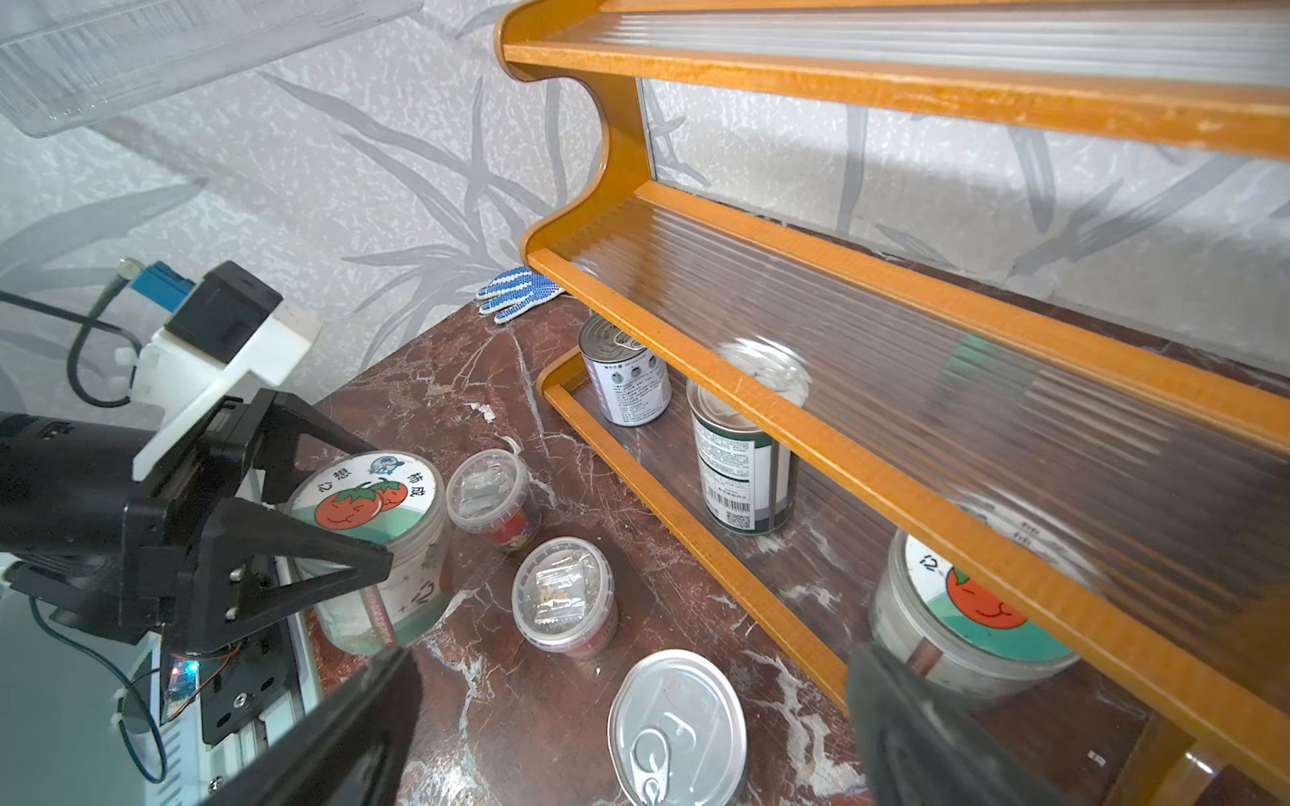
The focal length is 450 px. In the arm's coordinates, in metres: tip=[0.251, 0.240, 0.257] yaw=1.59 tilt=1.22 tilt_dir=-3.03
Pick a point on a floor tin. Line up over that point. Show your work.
Floor tin: at (677, 719)
Going straight down, the gripper lands at: (715, 781)
Gap right in the image: about -0.019 m
Gap up in the image: about 0.025 m
Image right, in the arm's axes = (cos(yaw), sin(yaw)) = (cos(1.59), sin(1.59)) = (-0.019, 1.000)
Image up, in the arm's axes = (-sin(yaw), cos(yaw)) = (-1.000, -0.019)
Move = gap right * image right + gap up * image up = -0.019 * (-0.019, 1.000) + 0.025 * (-1.000, -0.019) = (-0.025, -0.019) m
New position = tip + move = (0.251, 0.240) + (-0.025, -0.019) = (0.226, 0.221) m
Length of the move = sqrt((-0.025)^2 + (-0.019)^2) = 0.031 m
Lined up before moving (within 0.02 m)? 0.031 >= 0.02, so no
